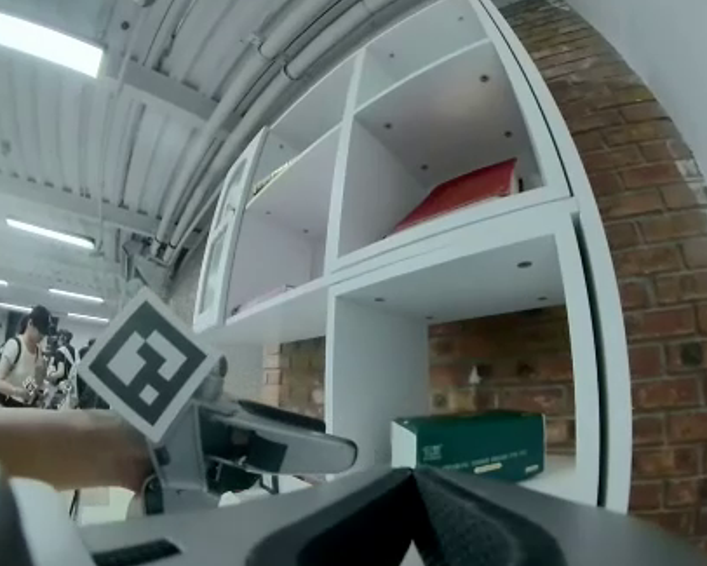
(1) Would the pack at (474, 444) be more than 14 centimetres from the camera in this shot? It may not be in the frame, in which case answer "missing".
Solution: yes
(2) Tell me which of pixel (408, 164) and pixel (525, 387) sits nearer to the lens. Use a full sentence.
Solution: Comparing pixel (408, 164) and pixel (525, 387), the smaller distance from the camera belongs to pixel (525, 387).
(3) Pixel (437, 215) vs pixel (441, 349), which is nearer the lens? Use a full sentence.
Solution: Comparing how far pixel (437, 215) and pixel (441, 349) are from the camera, the nearer is pixel (437, 215).
